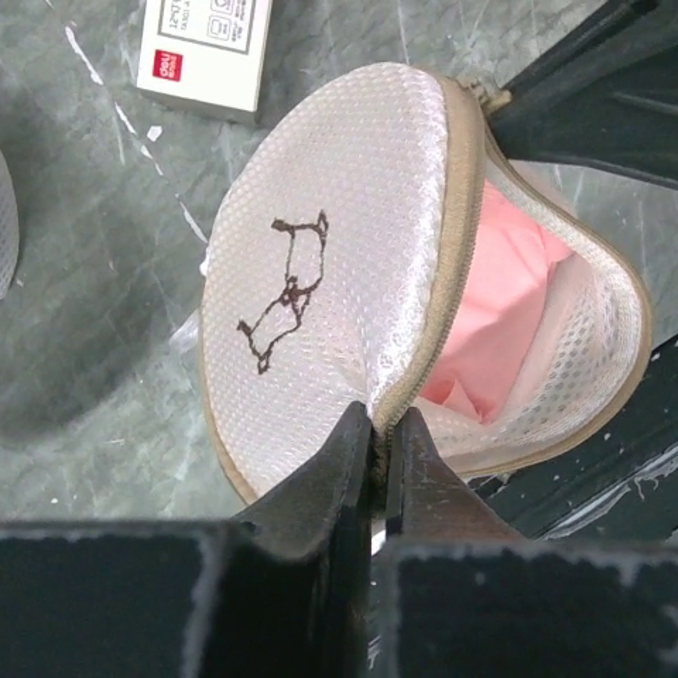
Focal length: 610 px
Which way, and how far, should the hand shift sideways to be centered on the pink bra near <510, 312> in centimeters? Answer in a sentence.
My estimate is 3.5 cm right.
Tell me the along-axis distance from the gripper's tips to the pink bra near <510, 312>. Report lengths in centimeters. Tell me briefly.
4.7 cm in the pointing direction.
